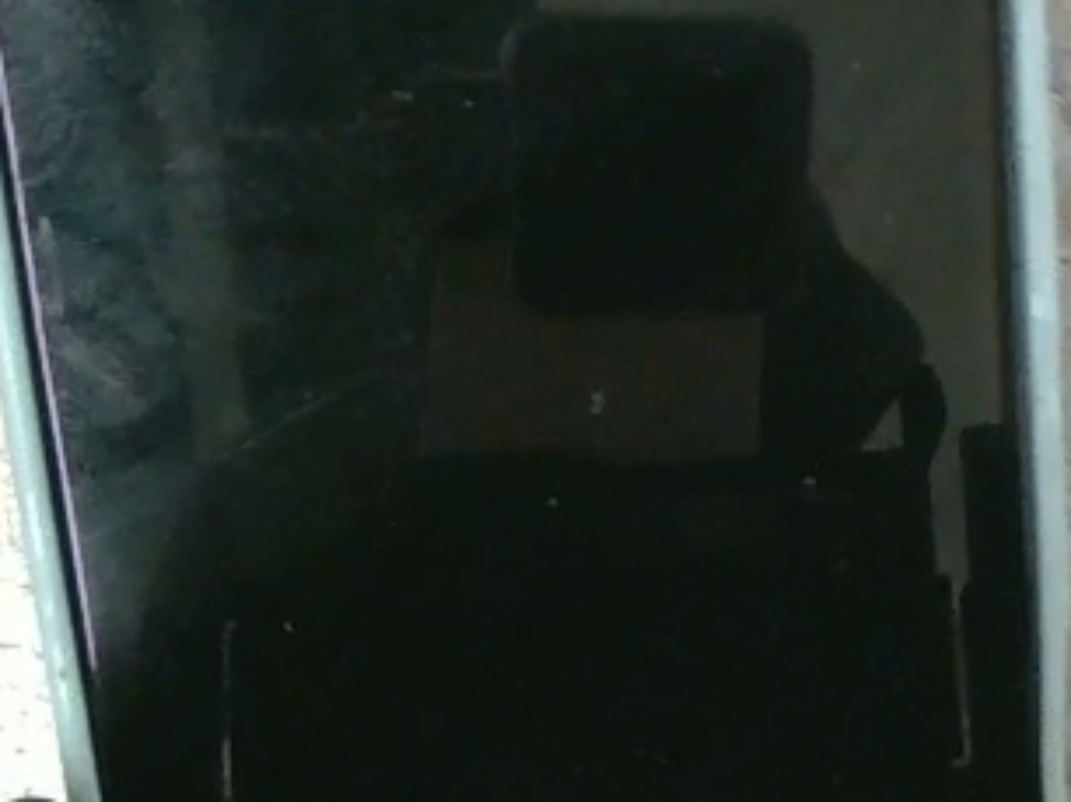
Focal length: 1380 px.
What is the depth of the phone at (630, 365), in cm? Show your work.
Real size ≈ 8.0 cm
Edge pixels: (4, 389), (1054, 349)
Size in the image = √((1054 - 4)² + (389 - 349)²) = 1051 px
Distance from the camera = focal length · real size / size in the image = 1380 · 8.0 / 1051 = 10.5 cm
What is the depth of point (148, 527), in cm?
10.2
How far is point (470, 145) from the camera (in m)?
0.101
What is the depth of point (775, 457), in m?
0.107
